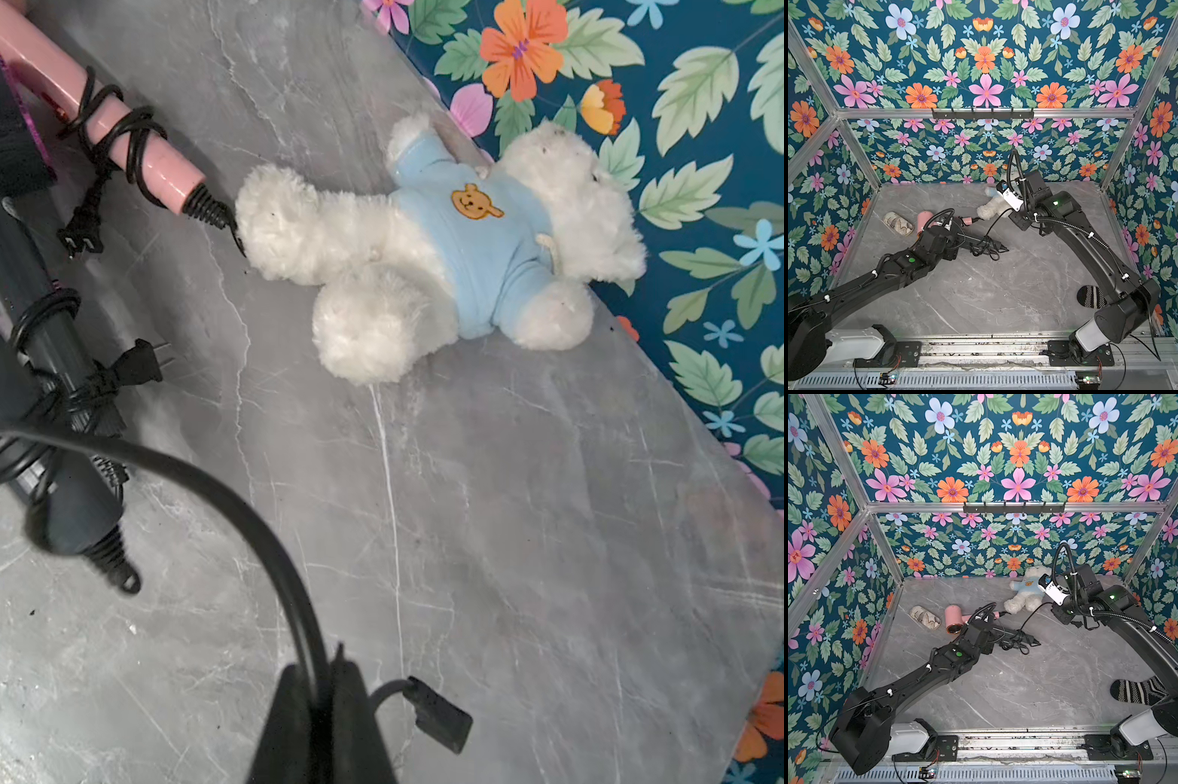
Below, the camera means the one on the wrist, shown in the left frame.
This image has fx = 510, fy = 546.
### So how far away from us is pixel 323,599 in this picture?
The camera is 0.367 m from pixel 323,599.

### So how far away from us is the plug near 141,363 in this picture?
The camera is 0.299 m from the plug near 141,363.

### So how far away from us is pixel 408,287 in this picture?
The camera is 0.289 m from pixel 408,287.

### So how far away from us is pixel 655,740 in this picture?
The camera is 0.474 m from pixel 655,740.

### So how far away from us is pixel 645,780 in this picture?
The camera is 0.461 m from pixel 645,780.

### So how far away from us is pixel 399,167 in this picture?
The camera is 0.419 m from pixel 399,167.

